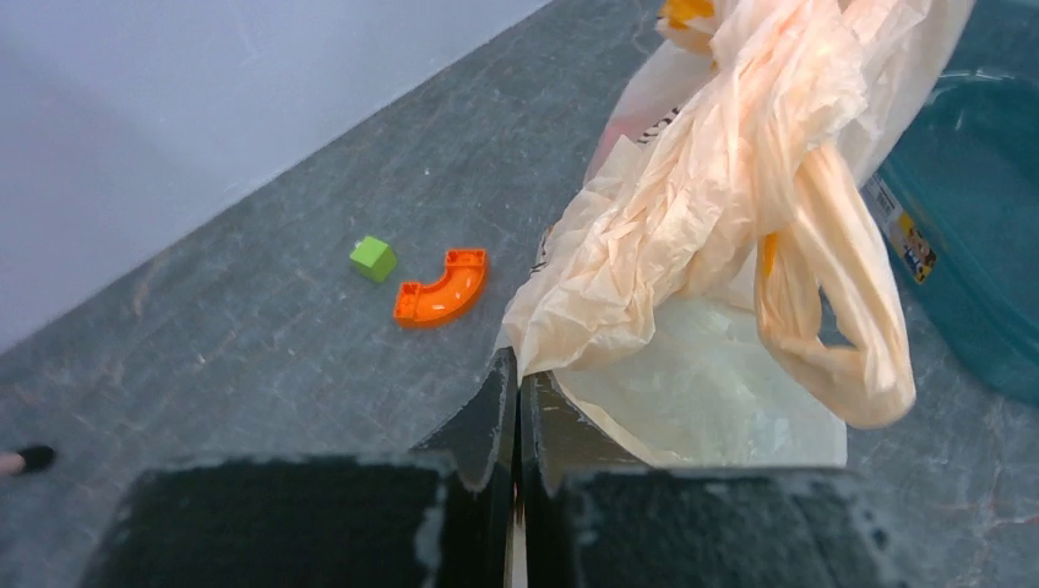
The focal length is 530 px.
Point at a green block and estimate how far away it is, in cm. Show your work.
Position in the image: (373, 257)
Opposite edges: (357, 244), (390, 272)
Size in pixels = √((390 − 357)² + (272 − 244)²) = 43 px
Actual size ≈ 3.4 cm
Distance from the camera = focal length × actual size / size in pixels = 530 × 3.4 / 43 = 41.9 cm
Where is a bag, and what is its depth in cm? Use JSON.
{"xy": [716, 201], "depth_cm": 12.4}
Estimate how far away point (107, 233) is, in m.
0.469
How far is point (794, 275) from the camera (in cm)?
13.2
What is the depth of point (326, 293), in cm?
44.7
